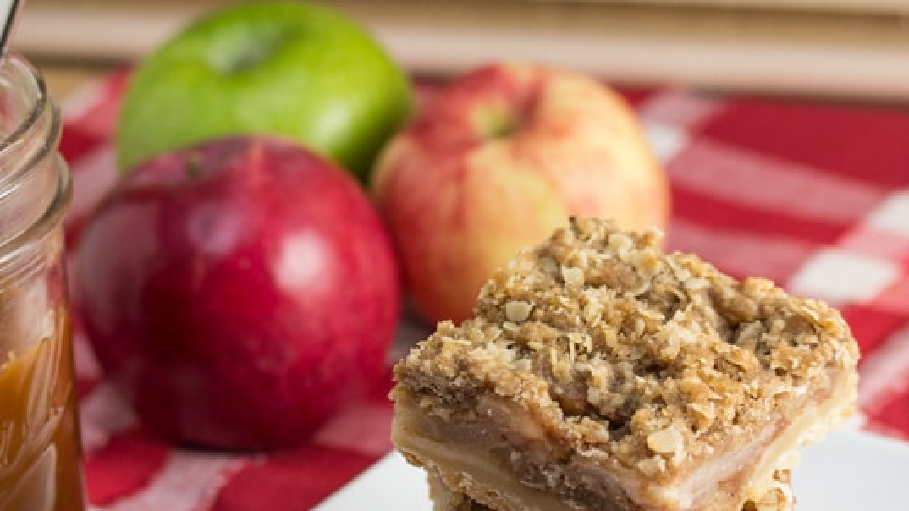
Not the length, the width: how wide is the red apple located at <237, 291>? Reply in plain English. The red apple located at <237, 291> is roughly 77 mm across.
Please report the distance between the lens and the green apple located at <266, 82>. Reply in plain English. Judging by eye, the green apple located at <266, 82> is 835 mm from the camera.
